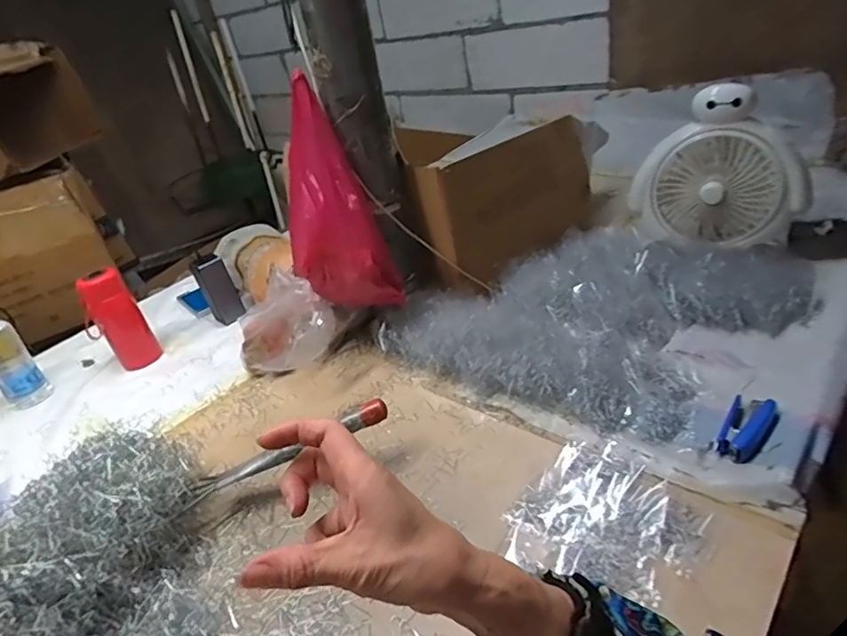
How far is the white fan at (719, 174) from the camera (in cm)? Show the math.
Edges: (630, 186), (812, 185)
Physical size ≈ 30.9 cm
Apparent size = √((812 - 630)² + (186 - 185)²) = 182 px
Focal length ≈ 530 px
Depth = focal length × physical size / apparent size = 530 × 30.9 / 182 = 90.0 cm
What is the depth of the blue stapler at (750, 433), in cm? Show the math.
Edges: (768, 399), (737, 463)
Physical size ≈ 8.2 cm
Apparent size = √((768 - 737)² + (463 - 399)²) = 71 px
Depth = focal length × physical size / apparent size = 530 × 8.2 / 71 = 61.2 cm
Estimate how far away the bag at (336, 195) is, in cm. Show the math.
Edges: (295, 69), (396, 305)
Physical size ≈ 36.4 cm
Apparent size = √((396 - 295)² + (305 - 69)²) = 257 px
Depth = focal length × physical size / apparent size = 530 × 36.4 / 257 = 75.1 cm
